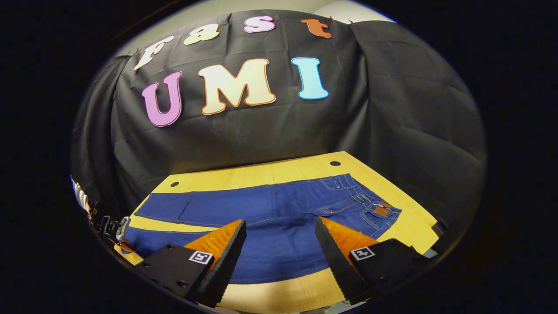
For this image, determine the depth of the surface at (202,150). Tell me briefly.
Depth: 692 millimeters.
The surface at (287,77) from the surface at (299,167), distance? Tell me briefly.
approx 530 millimeters
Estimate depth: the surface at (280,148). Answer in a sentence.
The camera is 750 millimeters from the surface at (280,148).
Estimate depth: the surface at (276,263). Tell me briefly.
214 millimeters, roughly.
